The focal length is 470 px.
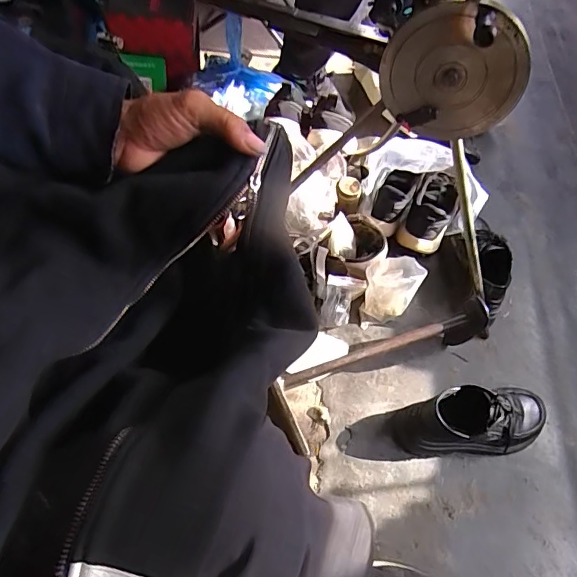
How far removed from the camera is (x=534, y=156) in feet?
3.898

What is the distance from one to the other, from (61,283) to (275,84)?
728 mm

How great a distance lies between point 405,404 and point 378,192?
1.273 feet

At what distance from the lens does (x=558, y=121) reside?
122.3 centimetres

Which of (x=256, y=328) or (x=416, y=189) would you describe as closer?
(x=256, y=328)

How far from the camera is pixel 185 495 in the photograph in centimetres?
25.7

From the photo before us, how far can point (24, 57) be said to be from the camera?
1.040 ft

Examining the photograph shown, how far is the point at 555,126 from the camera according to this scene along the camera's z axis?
1.220 meters

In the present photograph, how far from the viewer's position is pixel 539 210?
1058 mm

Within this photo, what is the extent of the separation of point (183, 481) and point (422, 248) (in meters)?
0.736

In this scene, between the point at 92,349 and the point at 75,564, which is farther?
the point at 92,349

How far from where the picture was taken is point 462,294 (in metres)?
0.885

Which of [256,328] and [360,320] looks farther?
[360,320]

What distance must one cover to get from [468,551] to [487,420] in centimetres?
19.8

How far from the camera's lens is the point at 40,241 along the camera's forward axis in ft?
1.100

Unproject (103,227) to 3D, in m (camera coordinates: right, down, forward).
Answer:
(-0.140, -0.046, 0.351)

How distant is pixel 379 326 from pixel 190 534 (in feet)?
2.069

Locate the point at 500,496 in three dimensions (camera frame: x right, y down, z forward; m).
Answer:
(0.329, 0.323, 0.724)

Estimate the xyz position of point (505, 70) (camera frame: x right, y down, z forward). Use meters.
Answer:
(0.248, -0.249, 0.532)

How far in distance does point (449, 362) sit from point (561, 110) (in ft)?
2.792

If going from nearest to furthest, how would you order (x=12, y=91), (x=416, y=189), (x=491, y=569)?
(x=12, y=91), (x=491, y=569), (x=416, y=189)

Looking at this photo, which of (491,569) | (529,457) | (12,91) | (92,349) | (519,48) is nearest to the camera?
(12,91)

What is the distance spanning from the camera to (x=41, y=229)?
334mm
